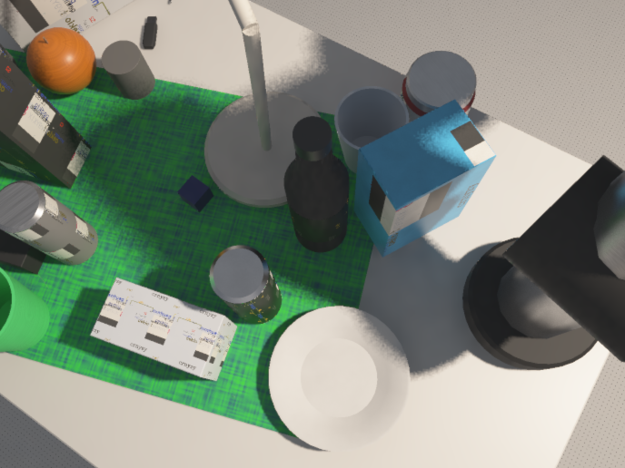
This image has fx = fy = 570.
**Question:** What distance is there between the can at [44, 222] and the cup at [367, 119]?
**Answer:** Looks like 35.9 cm.

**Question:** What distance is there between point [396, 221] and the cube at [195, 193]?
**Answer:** Looks like 24.3 cm.

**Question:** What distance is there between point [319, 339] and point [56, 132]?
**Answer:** Looks like 36.7 cm.

